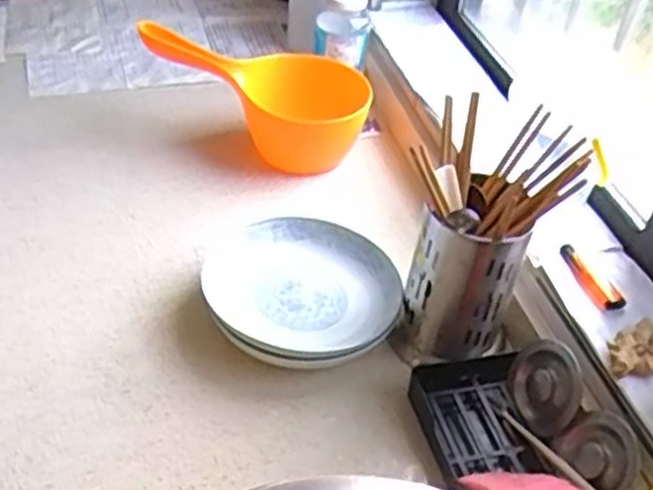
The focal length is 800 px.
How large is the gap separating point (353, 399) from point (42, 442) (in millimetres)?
282

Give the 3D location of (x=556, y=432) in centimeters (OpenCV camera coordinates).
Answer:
(20.2, 16.4, 70.0)

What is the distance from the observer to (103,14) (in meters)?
1.366

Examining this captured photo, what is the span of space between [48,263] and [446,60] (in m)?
0.692

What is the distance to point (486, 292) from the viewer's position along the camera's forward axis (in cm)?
73.4

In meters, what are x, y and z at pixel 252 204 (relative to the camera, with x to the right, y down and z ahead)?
(-0.092, -0.050, 0.993)

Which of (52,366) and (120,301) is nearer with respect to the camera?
(52,366)

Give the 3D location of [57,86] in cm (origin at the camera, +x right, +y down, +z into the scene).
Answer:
(-38.7, -22.7, 115.4)

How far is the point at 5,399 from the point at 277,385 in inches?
9.87

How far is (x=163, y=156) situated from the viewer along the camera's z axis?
1045 mm

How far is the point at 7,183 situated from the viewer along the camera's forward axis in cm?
95.1

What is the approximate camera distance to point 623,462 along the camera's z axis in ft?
2.129

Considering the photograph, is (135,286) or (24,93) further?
(24,93)

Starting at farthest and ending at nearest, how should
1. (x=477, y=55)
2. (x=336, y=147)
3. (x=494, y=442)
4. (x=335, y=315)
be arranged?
(x=477, y=55) → (x=336, y=147) → (x=335, y=315) → (x=494, y=442)

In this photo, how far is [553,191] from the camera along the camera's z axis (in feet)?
2.247

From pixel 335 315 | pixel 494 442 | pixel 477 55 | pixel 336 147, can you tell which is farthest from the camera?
pixel 477 55

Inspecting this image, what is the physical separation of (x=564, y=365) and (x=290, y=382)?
0.822ft

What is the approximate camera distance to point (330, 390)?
2.448 feet

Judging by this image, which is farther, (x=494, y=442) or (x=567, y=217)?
(x=567, y=217)

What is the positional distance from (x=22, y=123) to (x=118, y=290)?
33.6 centimetres

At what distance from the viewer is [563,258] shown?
2.631ft

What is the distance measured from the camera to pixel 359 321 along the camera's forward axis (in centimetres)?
79.6

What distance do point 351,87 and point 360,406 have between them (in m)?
0.513
